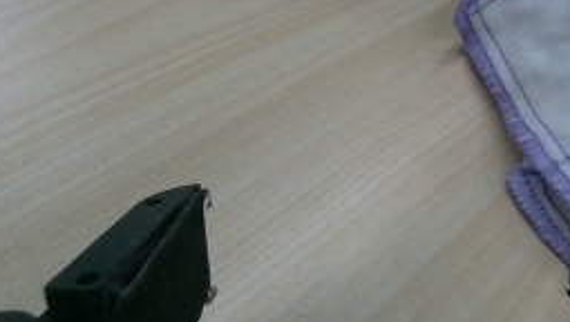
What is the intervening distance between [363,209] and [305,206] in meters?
0.018

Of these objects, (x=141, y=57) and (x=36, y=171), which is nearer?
(x=36, y=171)

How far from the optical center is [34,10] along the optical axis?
0.196m

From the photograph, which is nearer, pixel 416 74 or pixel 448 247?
pixel 448 247

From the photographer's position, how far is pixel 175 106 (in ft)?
0.566

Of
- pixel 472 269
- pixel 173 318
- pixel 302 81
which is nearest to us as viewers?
pixel 173 318

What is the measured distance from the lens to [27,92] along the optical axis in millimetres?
171

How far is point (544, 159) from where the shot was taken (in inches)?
6.27

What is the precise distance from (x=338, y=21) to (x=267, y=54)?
0.039 meters

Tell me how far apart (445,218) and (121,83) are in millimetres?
119

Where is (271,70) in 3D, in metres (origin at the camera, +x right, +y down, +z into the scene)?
(-0.004, -0.034, 0.187)

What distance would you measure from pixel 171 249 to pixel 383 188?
0.094m

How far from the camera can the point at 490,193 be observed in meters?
0.160

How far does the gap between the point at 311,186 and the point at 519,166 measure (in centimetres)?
7.7

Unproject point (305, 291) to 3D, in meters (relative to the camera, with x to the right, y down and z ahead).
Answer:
(0.006, 0.037, 0.135)

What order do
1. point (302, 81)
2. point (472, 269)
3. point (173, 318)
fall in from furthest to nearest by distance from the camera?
point (302, 81), point (472, 269), point (173, 318)

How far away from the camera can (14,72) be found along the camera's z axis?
0.578 feet

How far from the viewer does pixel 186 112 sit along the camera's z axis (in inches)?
6.74

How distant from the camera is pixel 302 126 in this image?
0.563ft

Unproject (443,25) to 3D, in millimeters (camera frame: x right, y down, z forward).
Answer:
(72, -61, 213)

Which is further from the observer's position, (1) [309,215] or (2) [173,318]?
(1) [309,215]

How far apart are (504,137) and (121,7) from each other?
15.6 centimetres

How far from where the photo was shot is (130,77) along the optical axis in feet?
0.587
